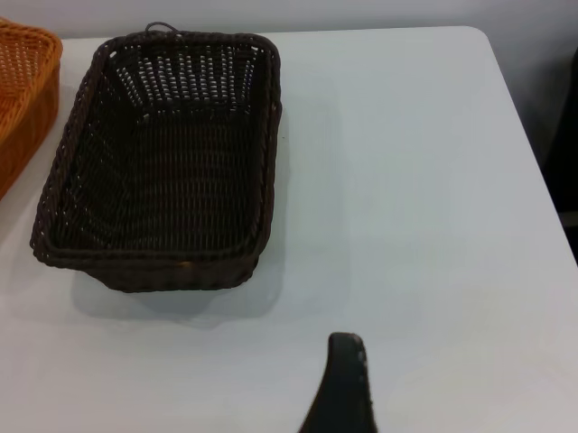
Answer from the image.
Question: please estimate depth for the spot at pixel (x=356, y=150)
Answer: 56.1 centimetres

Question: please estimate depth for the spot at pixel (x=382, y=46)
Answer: 65.3 centimetres

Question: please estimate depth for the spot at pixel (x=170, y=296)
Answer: 47.0 centimetres

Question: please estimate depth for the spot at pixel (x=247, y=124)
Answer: 59.8 centimetres

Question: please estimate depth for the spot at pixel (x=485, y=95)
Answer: 60.7 centimetres

